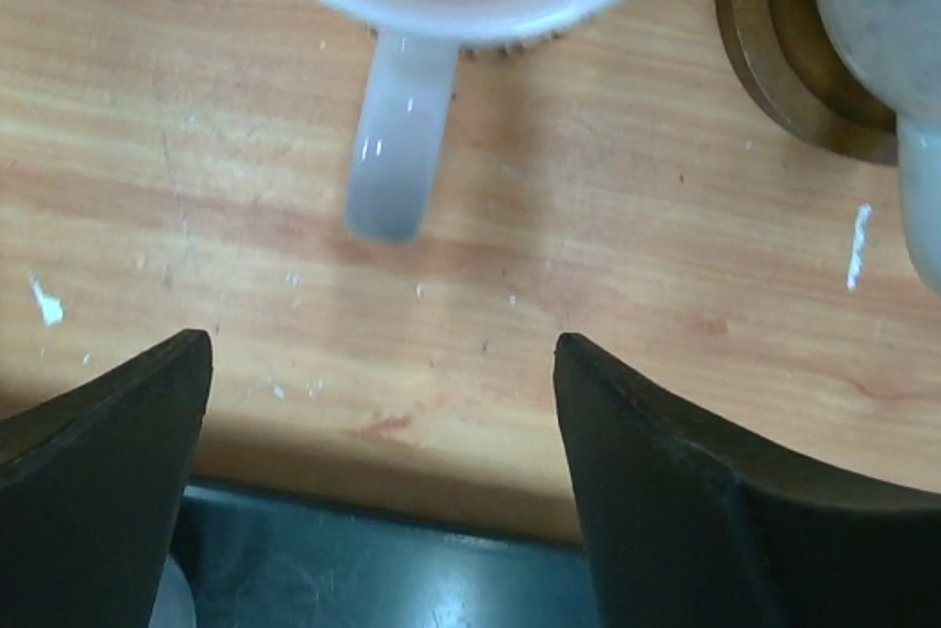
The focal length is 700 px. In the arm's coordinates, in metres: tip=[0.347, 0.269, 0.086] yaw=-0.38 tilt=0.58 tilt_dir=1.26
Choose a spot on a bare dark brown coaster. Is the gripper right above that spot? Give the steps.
Bare dark brown coaster: at (786, 63)
Going straight down, the gripper lands at: (397, 261)
Error right in the picture ≈ 0.102 m
Error up in the picture ≈ 0.060 m
Picture right, in the arm's axes = (cos(yaw), sin(yaw)) = (cos(-0.38), sin(-0.38)) = (0.929, -0.371)
Picture up, in the arm's axes = (-sin(yaw), cos(yaw)) = (0.371, 0.929)
Move = error right × picture right + error up × picture up = 0.102 × (0.929, -0.371) + 0.060 × (0.371, 0.929) = (0.117, 0.018) m
Goal = tip + move = (0.347, 0.269) + (0.117, 0.018) = (0.464, 0.287) m
Length of the move = √(0.117² + 0.018²) = 0.118 m
Lined up (within 0.02 m)? 0.118 ≥ 0.02, so no
